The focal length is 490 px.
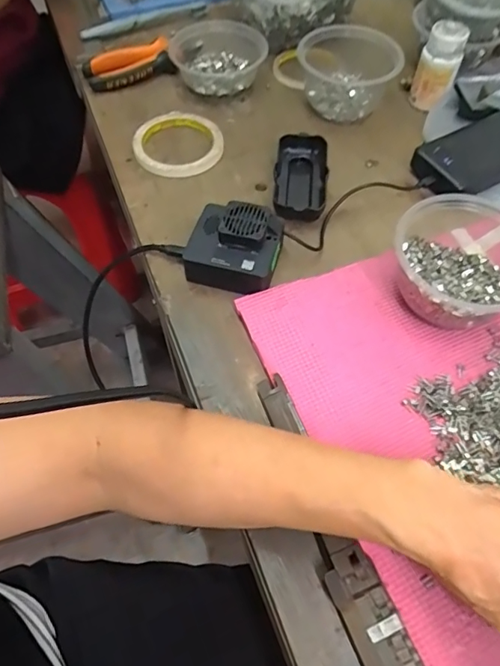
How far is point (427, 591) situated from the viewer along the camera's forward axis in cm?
30.9

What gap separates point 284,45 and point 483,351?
0.466m

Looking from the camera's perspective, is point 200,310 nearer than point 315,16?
Yes

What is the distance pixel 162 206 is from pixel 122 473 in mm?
294

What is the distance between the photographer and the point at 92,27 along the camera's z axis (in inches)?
23.95

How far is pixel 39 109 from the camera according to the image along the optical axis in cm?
82.4

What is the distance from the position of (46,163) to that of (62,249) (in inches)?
7.25

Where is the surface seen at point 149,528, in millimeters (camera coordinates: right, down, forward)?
(-201, 390, 969)

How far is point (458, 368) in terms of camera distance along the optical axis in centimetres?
39.2

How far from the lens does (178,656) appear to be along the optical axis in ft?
1.434

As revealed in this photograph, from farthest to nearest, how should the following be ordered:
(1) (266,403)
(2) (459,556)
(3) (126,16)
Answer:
(3) (126,16) → (1) (266,403) → (2) (459,556)

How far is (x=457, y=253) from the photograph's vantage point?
0.435m

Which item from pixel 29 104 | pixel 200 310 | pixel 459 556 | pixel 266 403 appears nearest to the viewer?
pixel 459 556

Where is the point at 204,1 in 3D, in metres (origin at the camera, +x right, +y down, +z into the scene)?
(-0.063, -0.464, 0.680)

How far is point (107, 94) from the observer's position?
0.577 meters

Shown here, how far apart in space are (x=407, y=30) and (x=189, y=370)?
0.635 meters

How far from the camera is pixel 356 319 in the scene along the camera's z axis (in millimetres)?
414

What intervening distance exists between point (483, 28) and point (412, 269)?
1.205 ft

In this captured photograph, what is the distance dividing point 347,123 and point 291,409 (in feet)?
1.199

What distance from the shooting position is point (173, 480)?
0.923ft

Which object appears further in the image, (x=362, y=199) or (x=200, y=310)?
(x=362, y=199)

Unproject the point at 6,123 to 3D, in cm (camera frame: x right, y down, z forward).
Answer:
(-40.0, -34.4, 79.9)
